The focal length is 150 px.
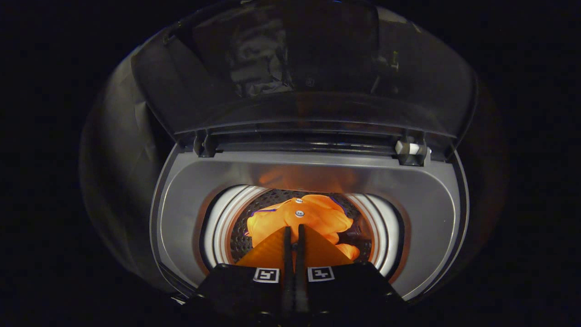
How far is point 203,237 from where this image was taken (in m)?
0.163

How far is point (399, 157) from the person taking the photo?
109mm

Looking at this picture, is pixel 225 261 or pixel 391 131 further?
pixel 225 261

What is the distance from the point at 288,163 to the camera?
0.137m

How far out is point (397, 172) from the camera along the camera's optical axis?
0.111 meters

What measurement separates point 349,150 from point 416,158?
7.1 cm

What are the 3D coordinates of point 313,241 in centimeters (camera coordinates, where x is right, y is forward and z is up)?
(1.8, 10.3, -7.4)

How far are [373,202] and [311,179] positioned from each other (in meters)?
0.097

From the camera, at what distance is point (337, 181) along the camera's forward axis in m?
0.146

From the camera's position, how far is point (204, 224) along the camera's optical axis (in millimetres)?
180

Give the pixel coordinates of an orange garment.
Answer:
[313, 218]

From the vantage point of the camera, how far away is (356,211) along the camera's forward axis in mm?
174

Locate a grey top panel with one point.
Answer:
(189, 190)

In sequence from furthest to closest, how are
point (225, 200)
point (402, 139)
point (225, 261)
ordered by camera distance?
point (225, 200) → point (225, 261) → point (402, 139)

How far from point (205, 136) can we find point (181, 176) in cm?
7.0

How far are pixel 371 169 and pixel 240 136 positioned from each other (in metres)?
0.139

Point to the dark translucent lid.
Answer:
(299, 67)

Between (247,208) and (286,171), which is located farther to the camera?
(247,208)

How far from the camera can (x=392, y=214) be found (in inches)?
5.71

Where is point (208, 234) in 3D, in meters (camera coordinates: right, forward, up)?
(-0.124, 0.169, -0.120)
